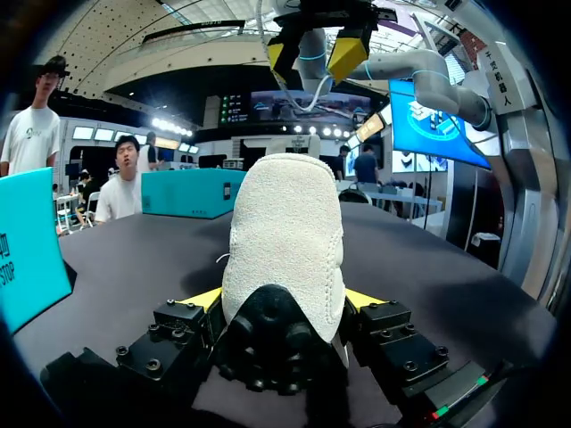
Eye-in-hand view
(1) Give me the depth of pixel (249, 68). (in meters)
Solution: That's 4.585 m.
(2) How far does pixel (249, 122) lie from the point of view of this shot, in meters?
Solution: I'd say 5.289 m.
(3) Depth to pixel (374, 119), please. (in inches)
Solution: About 181.8 in.
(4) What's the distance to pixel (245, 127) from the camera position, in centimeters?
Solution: Approximately 537.6 cm.
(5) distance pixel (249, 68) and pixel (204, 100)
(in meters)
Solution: They're about 1.793 m apart.
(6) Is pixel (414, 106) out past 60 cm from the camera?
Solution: yes
